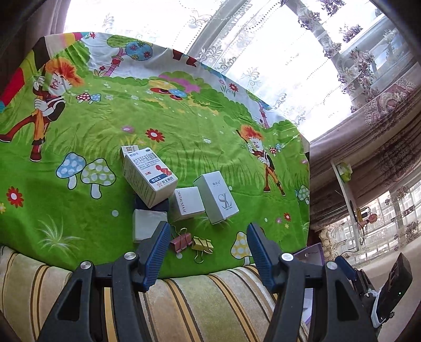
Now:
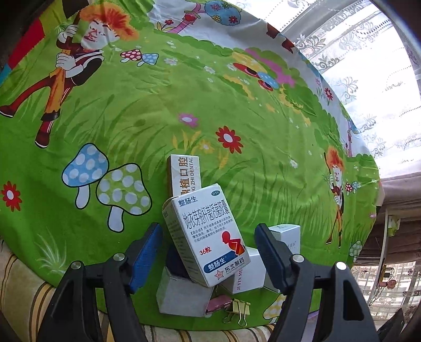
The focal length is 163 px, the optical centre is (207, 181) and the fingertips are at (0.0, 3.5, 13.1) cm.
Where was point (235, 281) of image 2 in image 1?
[178, 201]
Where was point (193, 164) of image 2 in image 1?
[135, 149]
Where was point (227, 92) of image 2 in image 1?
[149, 108]
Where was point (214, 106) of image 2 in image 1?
[142, 118]
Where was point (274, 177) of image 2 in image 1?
[192, 150]
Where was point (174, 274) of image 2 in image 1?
[138, 209]
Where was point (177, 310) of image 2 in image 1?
[146, 236]
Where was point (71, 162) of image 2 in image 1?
[61, 164]
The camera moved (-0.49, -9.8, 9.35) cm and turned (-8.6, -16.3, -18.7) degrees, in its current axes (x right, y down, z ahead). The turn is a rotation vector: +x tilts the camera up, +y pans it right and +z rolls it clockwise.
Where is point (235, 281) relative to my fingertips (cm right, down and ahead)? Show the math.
In image 1: (178, 201)
Lens distortion: too large to triangulate
Estimated depth ≈ 13.1 cm
Right of the camera ≈ 2.6 cm
Down from the camera ≈ 9.4 cm
From the fingertips = (right, down, depth) - fingertips = (2.6, 9.4, 13.1) - (0.0, 3.5, 13.1) = (2.6, 5.9, 0.0) cm
Between the fingers? no
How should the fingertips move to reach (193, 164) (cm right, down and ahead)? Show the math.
In image 1: (135, 149)
Lens distortion: too large to triangulate
Estimated depth ≈ 16.1 cm
Right of the camera = (x - centre x) × depth / focal length = (193 - 207) × 16.1 / 163 = -1.4 cm
Down from the camera = (y - centre y) × depth / focal length = (164 - 181) × 16.1 / 163 = -1.7 cm
From the fingertips = (right, down, depth) - fingertips = (-1.4, -1.7, 16.1) - (0.0, 3.5, 13.1) = (-1.4, -5.2, 3.0) cm
Between the fingers? no
